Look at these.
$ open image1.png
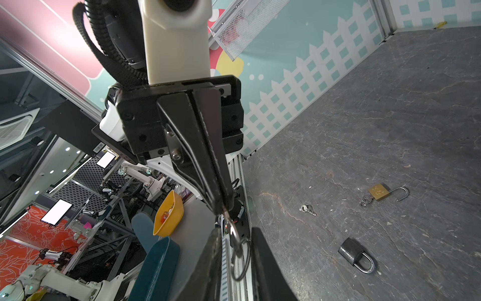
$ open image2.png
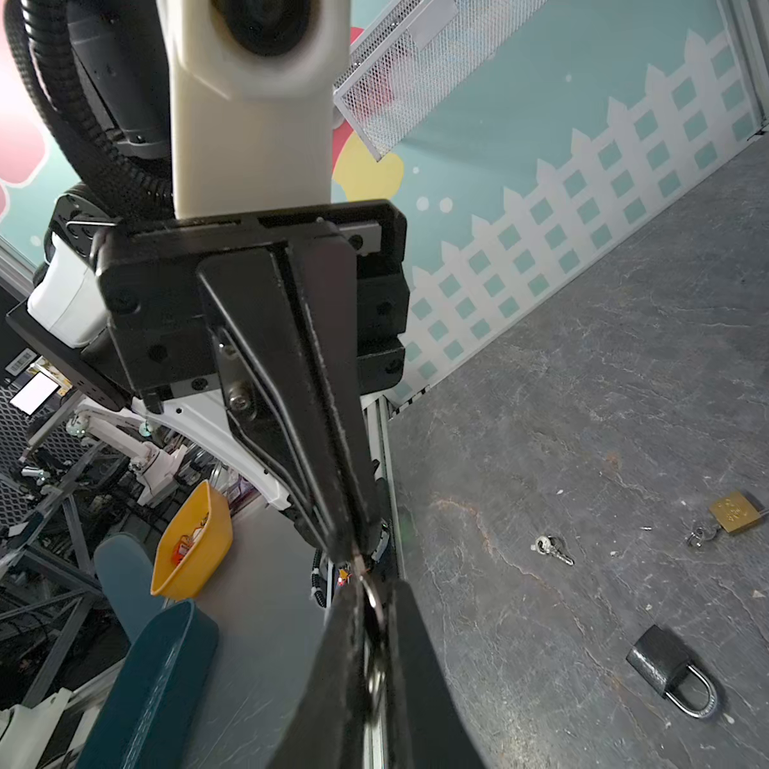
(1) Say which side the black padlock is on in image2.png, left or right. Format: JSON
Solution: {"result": "right"}
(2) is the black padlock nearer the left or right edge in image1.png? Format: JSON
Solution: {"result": "right"}
